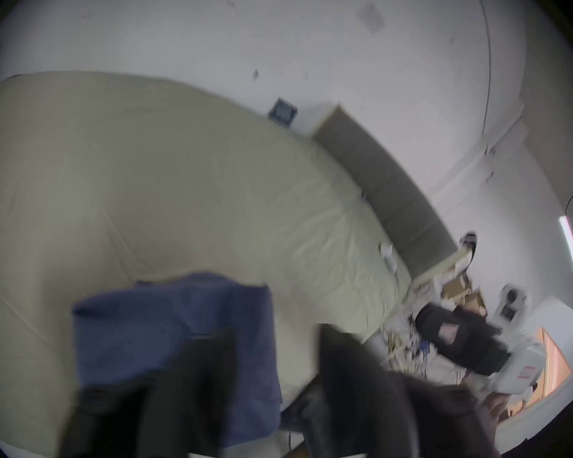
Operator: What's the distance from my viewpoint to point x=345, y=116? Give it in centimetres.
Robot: Approximately 117.9cm.
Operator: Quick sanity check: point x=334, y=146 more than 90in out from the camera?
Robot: No.
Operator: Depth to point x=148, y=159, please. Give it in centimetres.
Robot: Approximately 30.5cm.
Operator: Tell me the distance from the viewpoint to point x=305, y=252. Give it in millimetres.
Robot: Approximately 473mm.
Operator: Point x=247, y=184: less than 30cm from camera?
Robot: No.
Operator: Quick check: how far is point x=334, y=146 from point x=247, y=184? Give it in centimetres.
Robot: Approximately 92.9cm.
